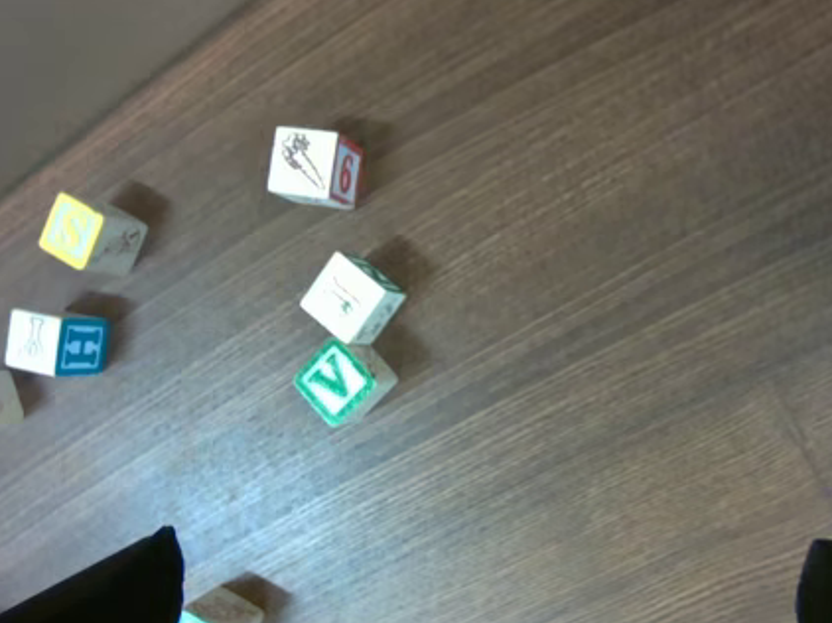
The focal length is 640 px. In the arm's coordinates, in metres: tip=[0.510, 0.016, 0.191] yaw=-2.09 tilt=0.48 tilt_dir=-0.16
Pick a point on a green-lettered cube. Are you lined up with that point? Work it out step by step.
Green-lettered cube: at (346, 377)
Going straight down, the gripper lands at: (571, 422)
Offset right in the image ≈ -0.096 m
Offset up in the image ≈ 0.020 m
Image right, in the arm's axes = (cos(yaw), sin(yaw)) = (cos(-2.09), sin(-2.09)) = (-0.496, -0.868)
Image up, in the arm's axes = (-sin(yaw), cos(yaw)) = (0.868, -0.496)
Move = offset right × image right + offset up × image up = -0.096 × (-0.496, -0.868) + 0.020 × (0.868, -0.496) = (0.065, 0.073) m
Goal = tip + move = (0.510, 0.016) + (0.065, 0.073) = (0.575, 0.089) m
Distance to move = √(0.065² + 0.073²) = 0.098 m
Lined up (within 0.02 m)? 0.098 ≥ 0.02, so no
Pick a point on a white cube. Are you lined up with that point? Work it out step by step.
White cube: at (314, 162)
Going straight down, the gripper lands at: (571, 422)
Offset right in the image ≈ -0.111 m
Offset up in the image ≈ 0.114 m
Image right, in the arm's axes = (cos(yaw), sin(yaw)) = (cos(-2.09), sin(-2.09)) = (-0.496, -0.868)
Image up, in the arm's axes = (-sin(yaw), cos(yaw)) = (0.868, -0.496)
Move = offset right × image right + offset up × image up = -0.111 × (-0.496, -0.868) + 0.114 × (0.868, -0.496) = (0.154, 0.040) m
Goal = tip + move = (0.510, 0.016) + (0.154, 0.040) = (0.664, 0.056) m
Distance to move = √(0.154² + 0.040²) = 0.159 m
Lined up (within 0.02 m)? 0.159 ≥ 0.02, so no
